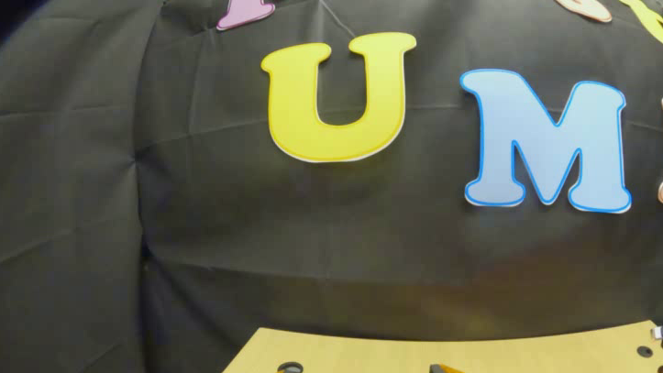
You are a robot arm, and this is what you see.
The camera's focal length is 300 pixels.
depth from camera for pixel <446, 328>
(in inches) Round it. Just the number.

22

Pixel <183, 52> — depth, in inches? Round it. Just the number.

34

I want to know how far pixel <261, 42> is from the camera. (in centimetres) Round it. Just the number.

78

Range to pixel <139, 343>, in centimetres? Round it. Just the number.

71

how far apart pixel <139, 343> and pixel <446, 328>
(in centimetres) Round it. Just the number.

98

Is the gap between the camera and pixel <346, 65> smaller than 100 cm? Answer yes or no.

yes

